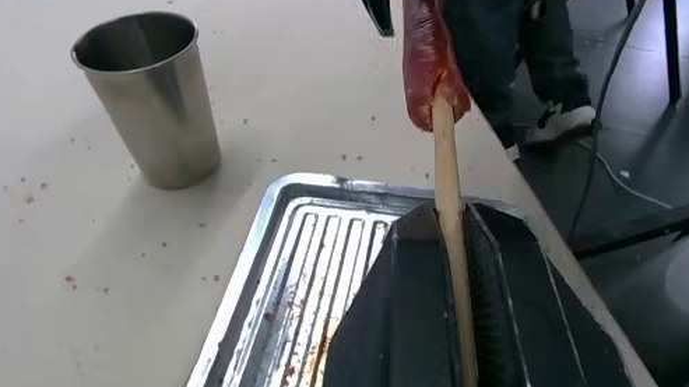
Shove the silver cup toward the sausage: does it go left or right in this picture?
Options: left | right
right

Spin the picture half a turn in its own plane. Which side of the sausage is the silver cup on then, right or left?
Options: left | right
right

Suppose a depth-based mist overlay is applied to the picture. Which of the sausage or the silver cup would be hidden less by the mist?
Options: the sausage | the silver cup
the sausage

